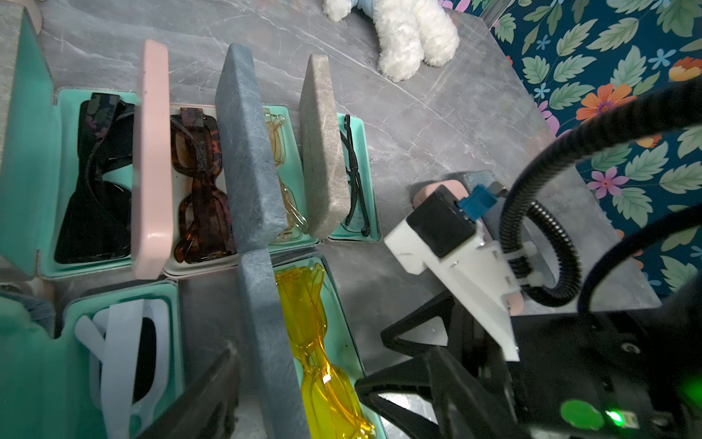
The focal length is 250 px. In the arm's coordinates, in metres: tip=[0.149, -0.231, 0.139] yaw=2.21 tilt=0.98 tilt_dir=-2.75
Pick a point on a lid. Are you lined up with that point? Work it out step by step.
Lid: pixel (265, 341)
Going straight down, the gripper lands at: (285, 356)
Error right in the image ≈ -0.025 m
Error up in the image ≈ 0.007 m
Image right, in the arm's axes = (cos(yaw), sin(yaw)) = (cos(2.21), sin(2.21)) = (-0.597, 0.803)
Image up, in the arm's axes = (-sin(yaw), cos(yaw)) = (-0.803, -0.597)
Move = error right × image right + error up × image up = -0.025 × (-0.597, 0.803) + 0.007 × (-0.803, -0.597) = (0.009, -0.024) m
Target = tip + move = (0.149, -0.231) + (0.009, -0.024) = (0.158, -0.255) m
Length of the move = √(0.009² + (-0.024)²) = 0.026 m
Lined up (within 0.02 m)? 0.026 ≥ 0.02, so no
